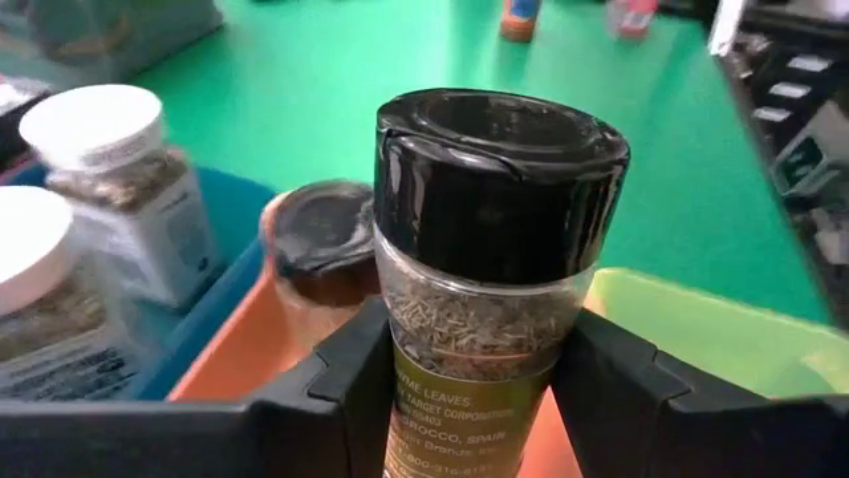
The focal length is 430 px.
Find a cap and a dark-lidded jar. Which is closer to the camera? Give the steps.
Cap: pixel (93, 128), depth ≈ 16.2 cm
Dark-lidded jar: pixel (502, 165), depth ≈ 6.0 cm
Comparison: 6.0 < 16.2
Answer: dark-lidded jar
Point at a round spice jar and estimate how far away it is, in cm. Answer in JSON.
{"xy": [72, 356], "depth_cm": 14.1}
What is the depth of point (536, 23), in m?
0.542
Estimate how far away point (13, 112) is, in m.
0.206
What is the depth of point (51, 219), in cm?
13.1
